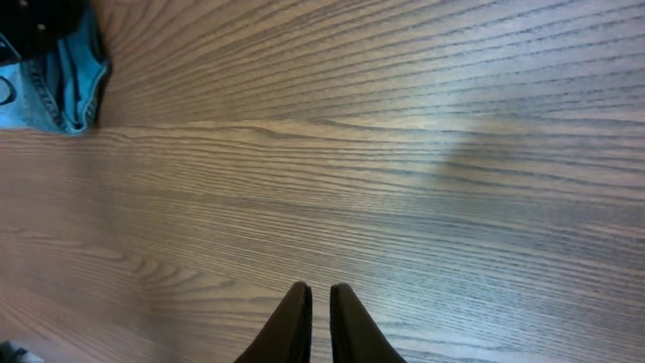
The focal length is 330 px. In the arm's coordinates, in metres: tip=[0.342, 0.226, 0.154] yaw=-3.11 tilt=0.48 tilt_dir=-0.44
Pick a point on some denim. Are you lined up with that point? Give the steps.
Denim: at (50, 85)
Going straight down, the gripper lands at: (414, 184)
Error right in the image ≈ -0.408 m
Error up in the image ≈ 0.079 m
Image right, in the arm's axes = (cos(yaw), sin(yaw)) = (cos(-3.11), sin(-3.11)) = (-1.000, -0.032)
Image up, in the arm's axes = (-sin(yaw), cos(yaw)) = (0.032, -1.000)
Move = error right × image right + error up × image up = -0.408 × (-1.000, -0.032) + 0.079 × (0.032, -1.000) = (0.411, -0.066) m
Target = tip + move = (0.342, 0.226) + (0.411, -0.066) = (0.753, 0.160) m
Length of the move = √(0.411² + (-0.066)²) = 0.416 m
Lined up (within 0.02 m)? 0.416 ≥ 0.02, so no
